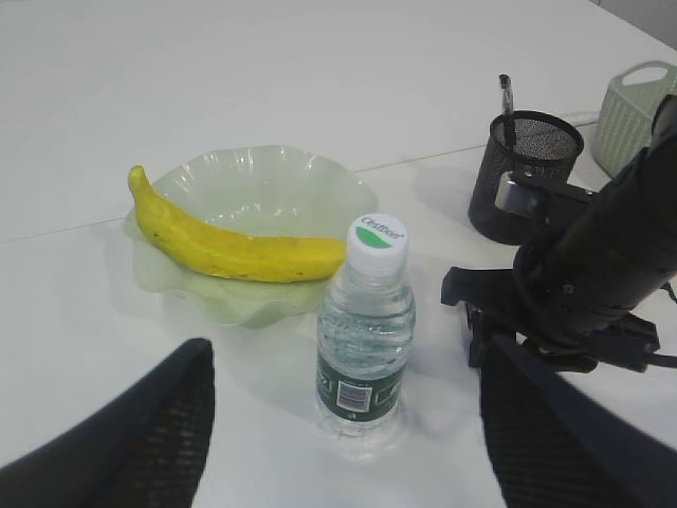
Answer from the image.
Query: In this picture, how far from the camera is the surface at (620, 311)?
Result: I'd say 29.4 centimeters.
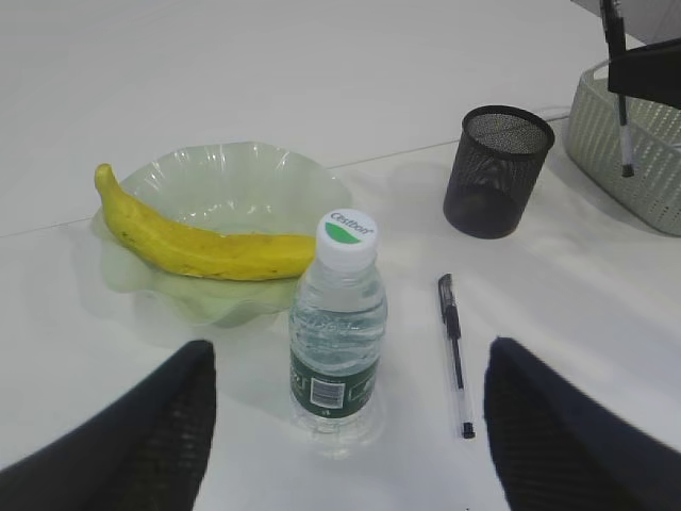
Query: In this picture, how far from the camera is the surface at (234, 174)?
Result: I'd say 52.5 centimeters.
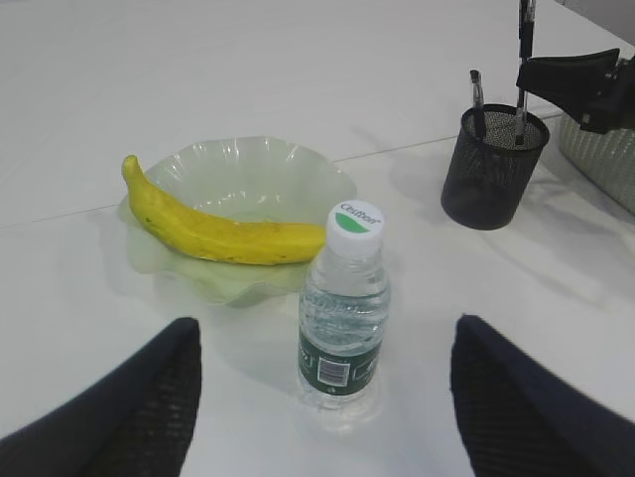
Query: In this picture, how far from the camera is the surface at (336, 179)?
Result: I'd say 49.4 centimeters.
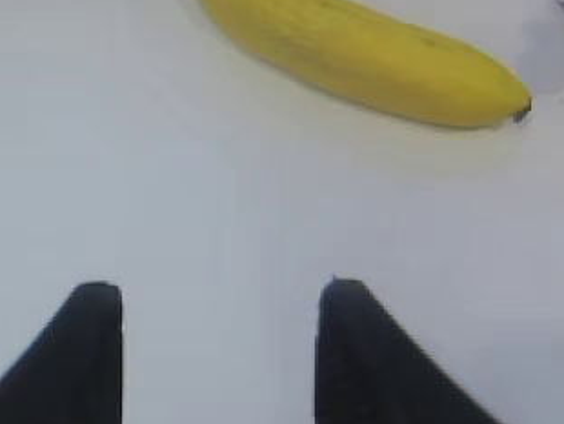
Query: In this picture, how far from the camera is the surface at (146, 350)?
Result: I'd say 35.3 centimeters.
